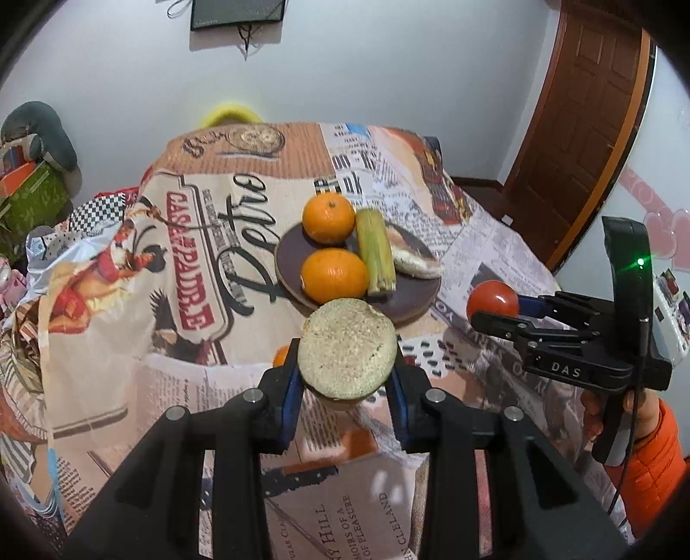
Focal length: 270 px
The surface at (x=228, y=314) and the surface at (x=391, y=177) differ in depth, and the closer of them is the surface at (x=228, y=314).
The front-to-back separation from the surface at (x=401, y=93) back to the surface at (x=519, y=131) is 15.3 in.
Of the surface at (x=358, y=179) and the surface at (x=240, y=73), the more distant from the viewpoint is the surface at (x=240, y=73).
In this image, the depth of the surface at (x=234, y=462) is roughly 2.0 in.
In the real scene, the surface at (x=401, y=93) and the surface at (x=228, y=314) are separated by 58.3 in, point to point.
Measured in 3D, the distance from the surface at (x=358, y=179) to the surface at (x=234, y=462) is 18.1 in.
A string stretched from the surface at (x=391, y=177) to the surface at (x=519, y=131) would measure 78.9 in.
